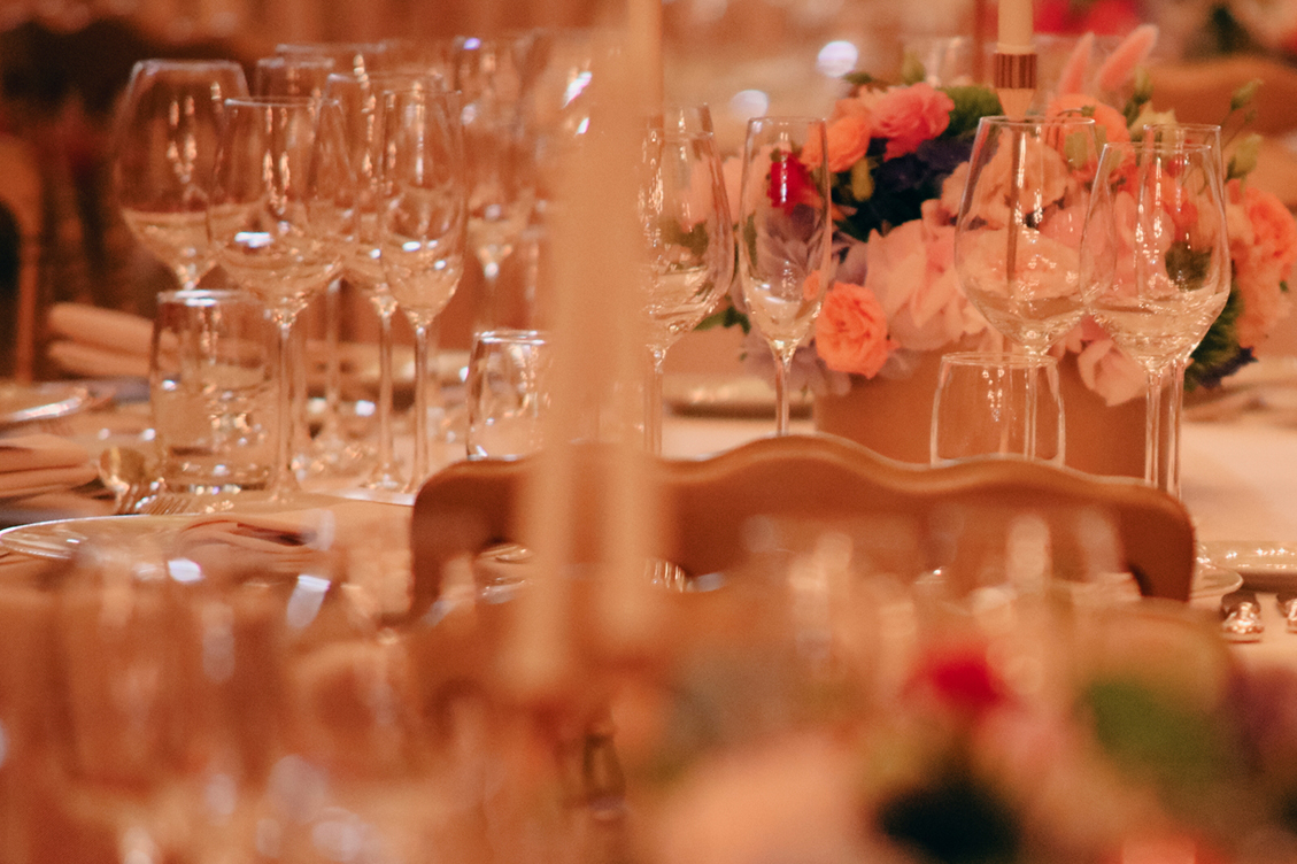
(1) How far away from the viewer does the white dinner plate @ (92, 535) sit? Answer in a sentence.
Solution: The white dinner plate @ (92, 535) appears at a camera distance of 2.16 meters.
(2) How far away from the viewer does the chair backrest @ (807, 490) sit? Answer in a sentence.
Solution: The chair backrest @ (807, 490) appears at a camera distance of 1.87 meters.
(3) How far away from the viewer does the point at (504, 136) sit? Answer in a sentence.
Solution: The point at (504, 136) appears at a camera distance of 2.62 meters.
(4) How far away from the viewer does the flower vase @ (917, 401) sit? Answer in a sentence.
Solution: The flower vase @ (917, 401) appears at a camera distance of 2.36 meters.
